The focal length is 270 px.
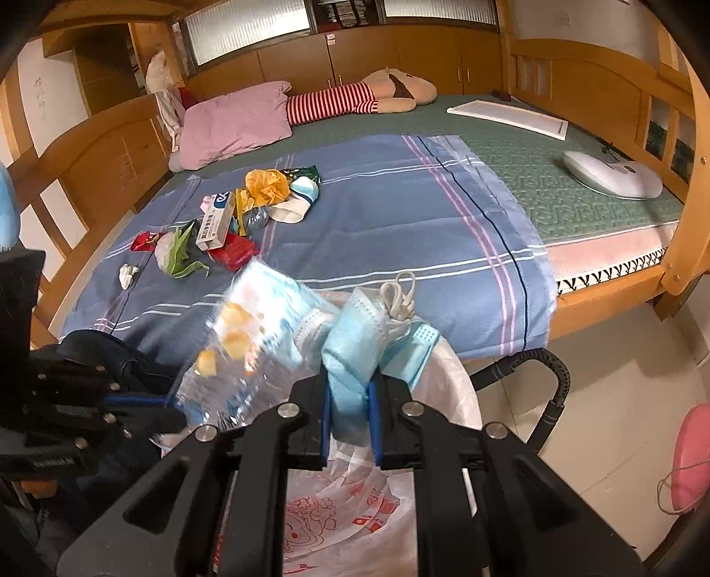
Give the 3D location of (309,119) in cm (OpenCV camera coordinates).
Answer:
(-18.4, -75.1, 103.3)

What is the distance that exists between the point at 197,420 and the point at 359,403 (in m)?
0.108

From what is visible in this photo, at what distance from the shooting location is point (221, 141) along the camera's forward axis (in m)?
0.881

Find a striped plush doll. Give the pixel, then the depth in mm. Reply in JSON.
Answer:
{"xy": [355, 100], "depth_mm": 991}

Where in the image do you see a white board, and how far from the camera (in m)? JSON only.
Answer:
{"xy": [506, 118], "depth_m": 0.800}

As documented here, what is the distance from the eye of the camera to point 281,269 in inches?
14.62

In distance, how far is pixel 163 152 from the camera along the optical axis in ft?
3.146

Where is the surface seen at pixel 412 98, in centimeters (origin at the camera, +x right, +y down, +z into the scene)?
(26.4, -83.1, 96.3)

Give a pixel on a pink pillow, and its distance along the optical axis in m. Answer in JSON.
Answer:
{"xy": [234, 124], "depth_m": 0.891}

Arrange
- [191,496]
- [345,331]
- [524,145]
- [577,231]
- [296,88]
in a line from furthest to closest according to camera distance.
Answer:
[296,88]
[524,145]
[577,231]
[345,331]
[191,496]

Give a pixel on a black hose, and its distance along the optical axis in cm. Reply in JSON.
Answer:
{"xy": [562, 371], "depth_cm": 30.6}

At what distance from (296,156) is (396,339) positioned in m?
0.757

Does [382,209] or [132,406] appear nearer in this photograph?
[132,406]

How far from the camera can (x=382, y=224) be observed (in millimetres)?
408

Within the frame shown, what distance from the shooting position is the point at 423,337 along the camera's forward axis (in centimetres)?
12.3

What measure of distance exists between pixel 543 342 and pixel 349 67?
1551 mm

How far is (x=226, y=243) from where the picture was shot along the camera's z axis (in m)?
0.418

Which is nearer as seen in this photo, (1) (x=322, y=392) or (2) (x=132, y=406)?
(1) (x=322, y=392)

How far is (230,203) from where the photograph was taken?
0.451 meters

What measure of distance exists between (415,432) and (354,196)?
18.13 inches

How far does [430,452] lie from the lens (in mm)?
61
